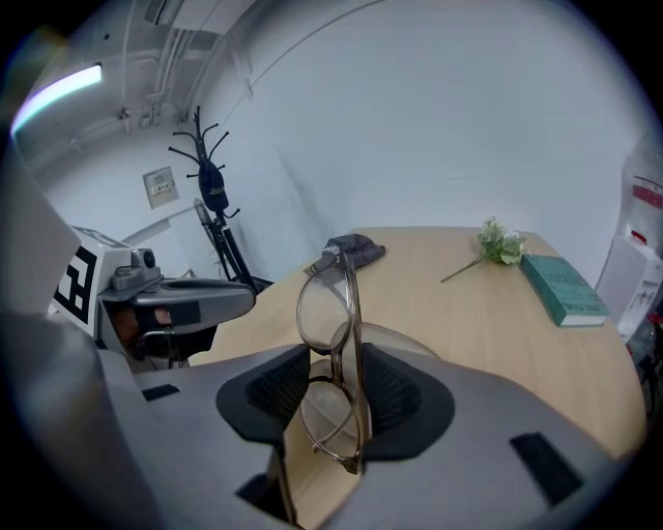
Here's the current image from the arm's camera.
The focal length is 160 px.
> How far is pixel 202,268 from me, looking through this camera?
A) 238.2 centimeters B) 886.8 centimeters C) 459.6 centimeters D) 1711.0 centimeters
A
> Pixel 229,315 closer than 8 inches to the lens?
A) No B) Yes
B
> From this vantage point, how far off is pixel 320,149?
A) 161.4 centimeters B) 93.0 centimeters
B
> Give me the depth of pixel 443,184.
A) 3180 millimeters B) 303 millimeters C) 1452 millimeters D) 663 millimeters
D
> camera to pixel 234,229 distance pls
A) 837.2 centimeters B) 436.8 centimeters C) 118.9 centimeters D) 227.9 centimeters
D
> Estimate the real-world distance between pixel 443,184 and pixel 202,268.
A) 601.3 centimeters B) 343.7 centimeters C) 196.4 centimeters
B
